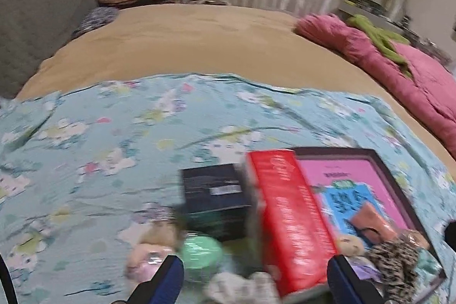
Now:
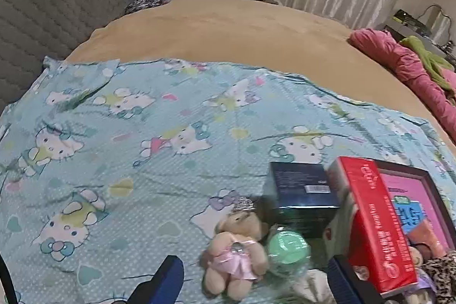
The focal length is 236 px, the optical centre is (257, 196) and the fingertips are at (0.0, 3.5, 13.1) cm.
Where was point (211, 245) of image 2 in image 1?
[130, 257]
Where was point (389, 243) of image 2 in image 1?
[303, 237]
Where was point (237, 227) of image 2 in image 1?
[151, 238]
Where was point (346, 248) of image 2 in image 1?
[260, 247]
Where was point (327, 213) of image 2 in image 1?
[241, 213]
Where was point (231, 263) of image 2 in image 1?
[146, 272]
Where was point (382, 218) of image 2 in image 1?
[296, 211]
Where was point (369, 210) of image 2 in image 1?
[279, 204]
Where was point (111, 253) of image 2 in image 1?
[56, 274]
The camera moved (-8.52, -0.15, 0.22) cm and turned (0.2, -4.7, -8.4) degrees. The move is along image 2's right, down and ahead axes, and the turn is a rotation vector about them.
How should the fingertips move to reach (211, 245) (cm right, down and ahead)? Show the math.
Match in image 1: (130, 257)
Lens distortion: too large to triangulate
Depth ≈ 24.2 cm
Right of the camera ≈ -4.9 cm
Down from the camera ≈ 5.2 cm
From the fingertips = (right, down, depth) - fingertips = (-4.9, 5.2, 24.2) - (0.0, 3.5, 13.1) = (-4.9, 1.7, 11.1) cm
Would the fingertips close on that exact spot? no
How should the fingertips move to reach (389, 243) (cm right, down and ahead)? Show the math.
Match in image 1: (303, 237)
Lens distortion: too large to triangulate
Depth ≈ 22.4 cm
Right of the camera ≈ 14.3 cm
Down from the camera ≈ 5.1 cm
From the fingertips = (right, down, depth) - fingertips = (14.3, 5.1, 22.4) - (0.0, 3.5, 13.1) = (14.3, 1.6, 9.3) cm
Would the fingertips close on that exact spot? no
